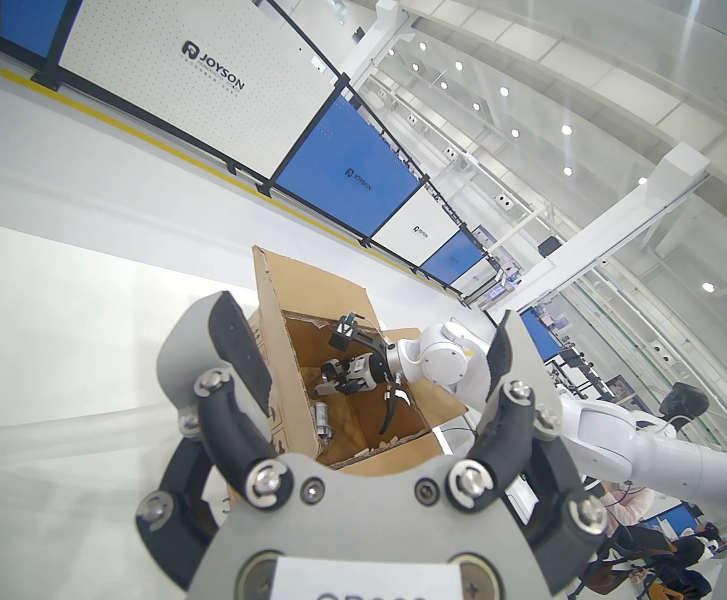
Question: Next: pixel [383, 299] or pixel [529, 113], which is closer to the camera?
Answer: In the comparison between pixel [383, 299] and pixel [529, 113], the closer to the camera is pixel [383, 299].

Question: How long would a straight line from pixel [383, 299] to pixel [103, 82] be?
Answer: Pixel [103, 82] lies at a distance from pixel [383, 299] of about 2.66 m.

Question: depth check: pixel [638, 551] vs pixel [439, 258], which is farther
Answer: Measured from the camera, the farther of pixel [638, 551] and pixel [439, 258] is pixel [439, 258].

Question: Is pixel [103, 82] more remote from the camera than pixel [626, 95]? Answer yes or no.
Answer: No

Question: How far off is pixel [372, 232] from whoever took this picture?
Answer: Pixel [372, 232] has a depth from the camera of 3.44 m.

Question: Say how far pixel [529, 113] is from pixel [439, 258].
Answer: The 3D distance between pixel [529, 113] and pixel [439, 258] comes to 3.81 m.

